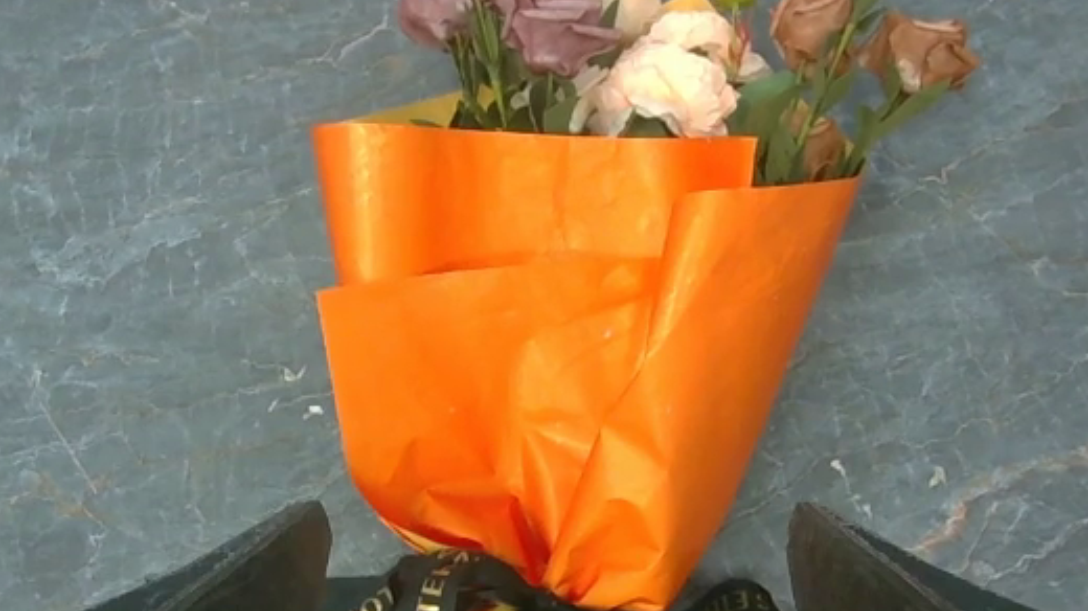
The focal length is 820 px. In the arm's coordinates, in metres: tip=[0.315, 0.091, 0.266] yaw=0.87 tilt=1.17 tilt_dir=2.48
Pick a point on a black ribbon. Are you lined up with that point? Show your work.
Black ribbon: at (427, 593)
Going straight down, the gripper lands at: (601, 597)
Offset right in the image ~ -0.067 m
Offset up in the image ~ 0.001 m
Image right, in the arm's axes = (cos(yaw), sin(yaw)) = (cos(0.87), sin(0.87)) = (0.645, 0.764)
Image up, in the arm's axes = (-sin(yaw), cos(yaw)) = (-0.764, 0.645)
Move = offset right * image right + offset up * image up = -0.067 * (0.645, 0.764) + 0.001 * (-0.764, 0.645) = (-0.044, -0.051) m
Target = tip + move = (0.315, 0.091) + (-0.044, -0.051) = (0.271, 0.040) m
Length of the move = sqrt((-0.044)**2 + (-0.051)**2) = 0.067 m
Lined up (within 0.02 m)? 0.067 >= 0.02, so no
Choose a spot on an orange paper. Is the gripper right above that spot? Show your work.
Orange paper: at (561, 319)
Going straight down, the gripper lands at: (601, 597)
Offset right in the image ~ -0.016 m
Offset up in the image ~ 0.121 m
Image right, in the arm's axes = (cos(yaw), sin(yaw)) = (cos(0.87), sin(0.87)) = (0.645, 0.764)
Image up, in the arm's axes = (-sin(yaw), cos(yaw)) = (-0.764, 0.645)
Move = offset right * image right + offset up * image up = -0.016 * (0.645, 0.764) + 0.121 * (-0.764, 0.645) = (-0.103, 0.066) m
Target = tip + move = (0.315, 0.091) + (-0.103, 0.066) = (0.212, 0.157) m
Length of the move = sqrt((-0.103)**2 + 0.066**2) = 0.122 m
Lined up (within 0.02 m)? 0.122 >= 0.02, so no
